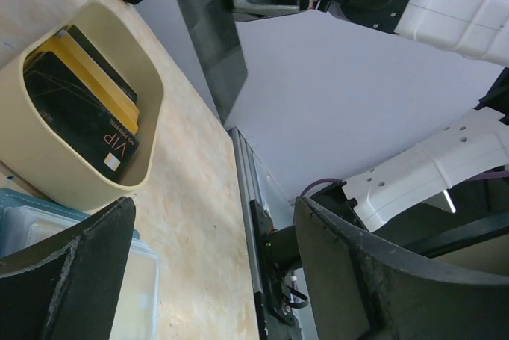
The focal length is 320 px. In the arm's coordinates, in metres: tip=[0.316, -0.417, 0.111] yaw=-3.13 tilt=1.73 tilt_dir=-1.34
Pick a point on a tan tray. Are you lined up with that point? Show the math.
Tan tray: at (26, 145)
Going straight down, the gripper lands at: (73, 278)
Error right in the image ≈ -0.068 m
Error up in the image ≈ 0.025 m
Image right, in the arm's axes = (cos(yaw), sin(yaw)) = (cos(-3.13), sin(-3.13)) = (-1.000, -0.012)
Image up, in the arm's axes = (-sin(yaw), cos(yaw)) = (0.012, -1.000)
Move = error right × image right + error up × image up = -0.068 × (-1.000, -0.012) + 0.025 × (0.012, -1.000) = (0.068, -0.024) m
Target = tip + move = (0.316, -0.417) + (0.068, -0.024) = (0.384, -0.441) m
Distance to move = √(0.068² + (-0.024)²) = 0.072 m
Lined up (within 0.02 m)? 0.072 ≥ 0.02, so no
